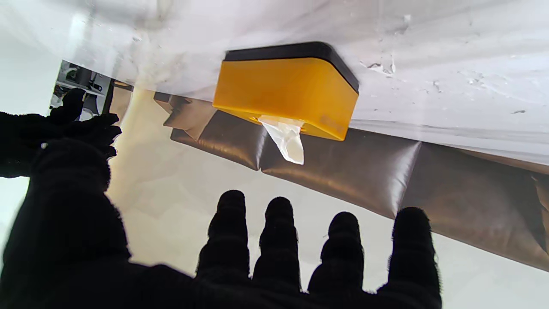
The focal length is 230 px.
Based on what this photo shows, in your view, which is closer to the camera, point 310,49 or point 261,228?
point 310,49

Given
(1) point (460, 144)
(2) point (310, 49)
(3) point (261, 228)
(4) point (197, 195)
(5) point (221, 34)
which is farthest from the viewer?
(4) point (197, 195)

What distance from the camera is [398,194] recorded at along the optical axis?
21.72 inches

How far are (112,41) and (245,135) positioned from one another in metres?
0.411

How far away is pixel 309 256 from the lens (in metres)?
0.613

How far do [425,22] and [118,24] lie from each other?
365 millimetres

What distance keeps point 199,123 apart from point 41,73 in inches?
29.11

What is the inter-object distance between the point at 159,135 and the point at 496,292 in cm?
104.8

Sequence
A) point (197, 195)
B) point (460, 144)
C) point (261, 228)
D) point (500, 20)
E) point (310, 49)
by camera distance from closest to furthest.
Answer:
point (500, 20)
point (310, 49)
point (460, 144)
point (261, 228)
point (197, 195)

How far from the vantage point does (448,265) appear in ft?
1.638

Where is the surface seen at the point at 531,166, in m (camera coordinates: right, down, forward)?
(0.513, 0.015, 0.453)

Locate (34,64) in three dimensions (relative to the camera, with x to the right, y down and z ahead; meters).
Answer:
(-0.945, -0.374, 0.914)

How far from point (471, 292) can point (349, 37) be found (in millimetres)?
586

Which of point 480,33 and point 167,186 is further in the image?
point 167,186

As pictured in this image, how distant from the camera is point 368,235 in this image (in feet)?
1.861

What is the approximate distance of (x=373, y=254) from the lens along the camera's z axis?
1.825 ft

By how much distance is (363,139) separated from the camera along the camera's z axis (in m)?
0.596

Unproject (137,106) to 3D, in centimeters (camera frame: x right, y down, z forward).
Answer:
(-56.0, -21.7, 97.5)

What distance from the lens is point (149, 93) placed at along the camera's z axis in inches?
37.72

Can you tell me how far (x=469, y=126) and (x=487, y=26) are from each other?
0.251 meters

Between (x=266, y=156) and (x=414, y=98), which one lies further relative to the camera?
(x=266, y=156)

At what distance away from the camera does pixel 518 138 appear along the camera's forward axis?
13.09 inches

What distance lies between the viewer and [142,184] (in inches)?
34.77
